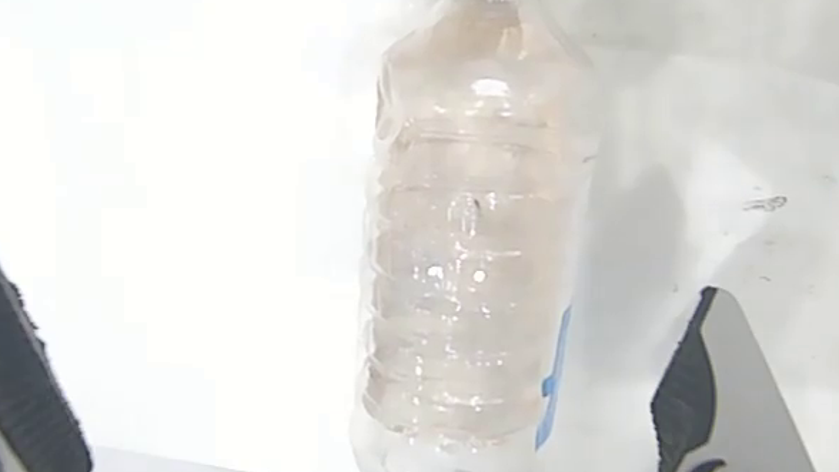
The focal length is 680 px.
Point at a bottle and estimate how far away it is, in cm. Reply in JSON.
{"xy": [485, 99], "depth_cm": 16.9}
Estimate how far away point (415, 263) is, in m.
0.19
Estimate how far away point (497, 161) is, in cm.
17.2
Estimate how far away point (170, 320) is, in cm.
27.1
